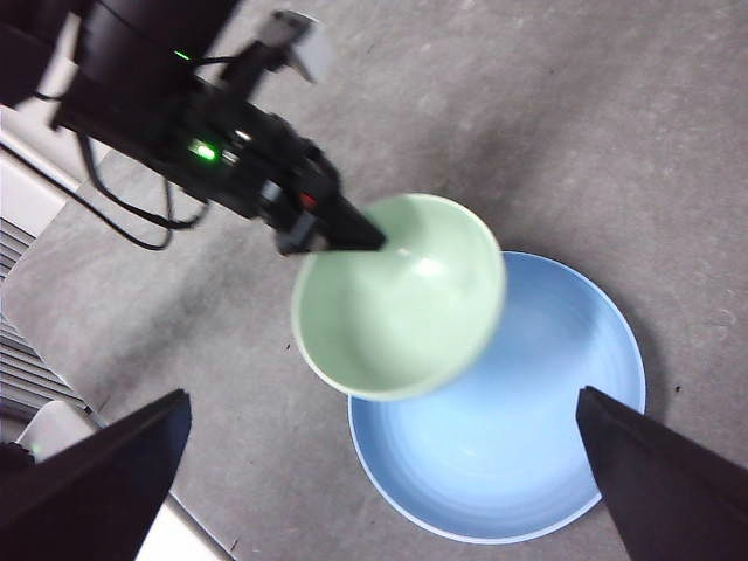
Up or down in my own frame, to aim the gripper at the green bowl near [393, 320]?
The gripper should go down.
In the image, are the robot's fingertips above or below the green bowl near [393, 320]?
The robot's fingertips appear below the green bowl near [393, 320] in the image.
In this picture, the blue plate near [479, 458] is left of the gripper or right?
Right!
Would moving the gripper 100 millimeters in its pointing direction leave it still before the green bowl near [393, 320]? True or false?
True.
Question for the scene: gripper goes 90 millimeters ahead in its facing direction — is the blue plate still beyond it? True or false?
True.
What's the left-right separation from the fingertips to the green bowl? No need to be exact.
That's 7 millimeters to the right.
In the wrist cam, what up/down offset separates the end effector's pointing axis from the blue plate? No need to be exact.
That's 167 millimeters down, gripper frame.
